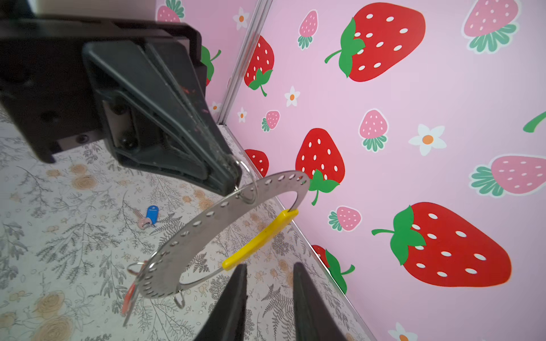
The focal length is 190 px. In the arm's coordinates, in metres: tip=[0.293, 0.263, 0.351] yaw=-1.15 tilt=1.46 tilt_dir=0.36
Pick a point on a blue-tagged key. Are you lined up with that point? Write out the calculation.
Blue-tagged key: at (152, 213)
Where the gripper would land, going straight down: below the image
Error right in the image ≈ -0.119 m
Error up in the image ≈ 0.260 m
Image right, in the arm's axes = (cos(yaw), sin(yaw)) = (cos(-1.15), sin(-1.15)) = (0.408, -0.913)
Image up, in the arm's axes = (-sin(yaw), cos(yaw)) = (0.913, 0.408)
Move = error right * image right + error up * image up = -0.119 * (0.408, -0.913) + 0.260 * (0.913, 0.408) = (0.189, 0.215) m
Goal = tip + move = (0.293, 0.263) + (0.189, 0.215) = (0.482, 0.478) m
Length of the move = sqrt(0.189^2 + 0.215^2) = 0.286 m
Lined up (within 0.02 m)? 0.286 >= 0.02, so no
